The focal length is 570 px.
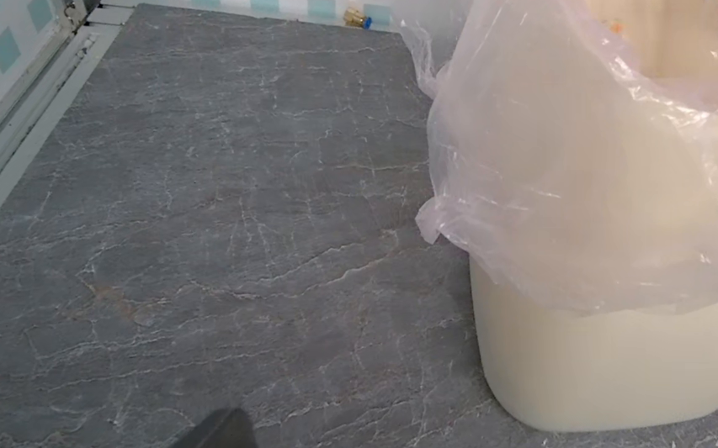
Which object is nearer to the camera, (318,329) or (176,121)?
(318,329)

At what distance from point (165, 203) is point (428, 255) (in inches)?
7.62

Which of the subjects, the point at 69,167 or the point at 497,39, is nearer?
the point at 497,39

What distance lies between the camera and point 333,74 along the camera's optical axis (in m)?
0.560

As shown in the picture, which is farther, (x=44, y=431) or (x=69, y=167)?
(x=69, y=167)

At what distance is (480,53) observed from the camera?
191 mm

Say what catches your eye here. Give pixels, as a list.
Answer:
- dried flower tea (616,29)

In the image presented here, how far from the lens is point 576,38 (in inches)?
6.30

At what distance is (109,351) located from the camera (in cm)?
40.5

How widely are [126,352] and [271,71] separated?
262 mm

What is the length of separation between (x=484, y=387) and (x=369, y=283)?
0.347 feet

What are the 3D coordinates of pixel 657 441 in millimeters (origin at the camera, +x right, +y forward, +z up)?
(192, 352, -133)

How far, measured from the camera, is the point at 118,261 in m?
0.441

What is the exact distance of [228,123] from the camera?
0.517m

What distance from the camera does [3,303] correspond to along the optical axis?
1.399 ft

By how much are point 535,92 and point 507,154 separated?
25 mm

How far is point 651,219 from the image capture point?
163mm

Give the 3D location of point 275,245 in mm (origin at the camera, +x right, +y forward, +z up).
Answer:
(-54, 446, -11)
